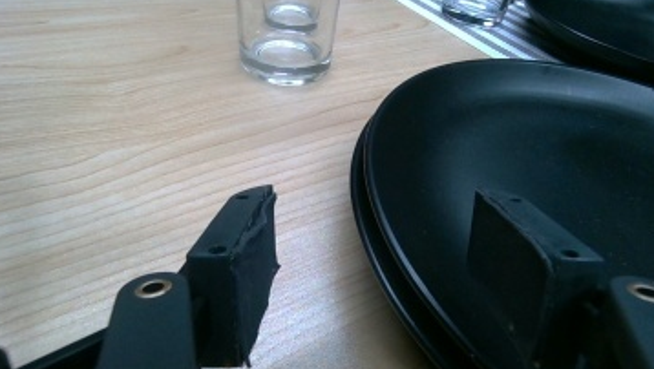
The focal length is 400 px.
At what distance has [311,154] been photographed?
0.196 metres

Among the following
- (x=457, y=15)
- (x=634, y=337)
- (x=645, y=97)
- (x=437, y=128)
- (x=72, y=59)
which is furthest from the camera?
(x=457, y=15)

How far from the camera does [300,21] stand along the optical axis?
0.704 ft

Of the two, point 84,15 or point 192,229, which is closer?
point 192,229

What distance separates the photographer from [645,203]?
0.167 m

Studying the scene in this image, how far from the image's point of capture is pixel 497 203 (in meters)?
0.087

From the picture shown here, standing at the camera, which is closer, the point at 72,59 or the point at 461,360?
the point at 461,360

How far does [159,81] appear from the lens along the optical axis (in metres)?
0.229

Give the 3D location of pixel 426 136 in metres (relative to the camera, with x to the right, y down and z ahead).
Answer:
(0.044, -0.021, 0.174)

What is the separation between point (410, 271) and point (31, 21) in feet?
0.975

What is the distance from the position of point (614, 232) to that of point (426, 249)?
8.9cm

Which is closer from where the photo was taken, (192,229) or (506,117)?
(192,229)

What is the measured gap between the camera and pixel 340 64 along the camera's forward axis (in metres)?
0.269

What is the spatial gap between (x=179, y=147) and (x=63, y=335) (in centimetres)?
9.4

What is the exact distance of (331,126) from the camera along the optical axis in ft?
0.706

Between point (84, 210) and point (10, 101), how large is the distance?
9.3cm

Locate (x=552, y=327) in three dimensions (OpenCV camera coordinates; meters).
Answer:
(0.040, 0.025, 0.068)

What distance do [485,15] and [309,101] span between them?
217 mm

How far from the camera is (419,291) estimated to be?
10.0 centimetres

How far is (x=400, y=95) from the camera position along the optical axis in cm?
17.3

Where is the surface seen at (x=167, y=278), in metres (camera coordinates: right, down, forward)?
(-0.026, 0.016, 0.065)

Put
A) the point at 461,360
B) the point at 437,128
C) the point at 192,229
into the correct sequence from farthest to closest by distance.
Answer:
1. the point at 437,128
2. the point at 192,229
3. the point at 461,360
